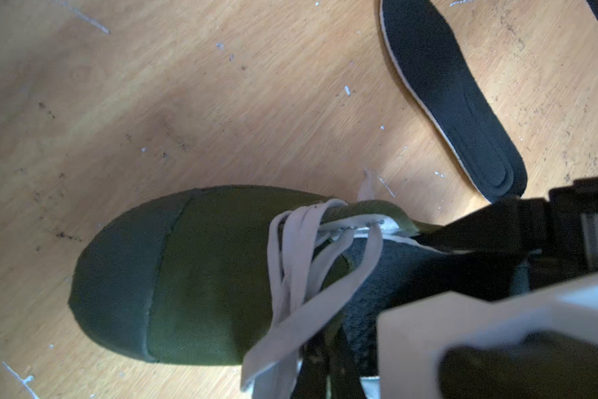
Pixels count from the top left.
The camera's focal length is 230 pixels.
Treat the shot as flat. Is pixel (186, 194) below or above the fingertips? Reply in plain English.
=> In the shot, pixel (186, 194) is above the fingertips.
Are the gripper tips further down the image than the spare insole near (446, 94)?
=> Yes.
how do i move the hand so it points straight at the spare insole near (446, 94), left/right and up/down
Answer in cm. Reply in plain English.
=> 12.9 cm to the right and 7.4 cm up to line up with the spare insole near (446, 94).
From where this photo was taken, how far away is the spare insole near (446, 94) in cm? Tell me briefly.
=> About 23.2 cm.
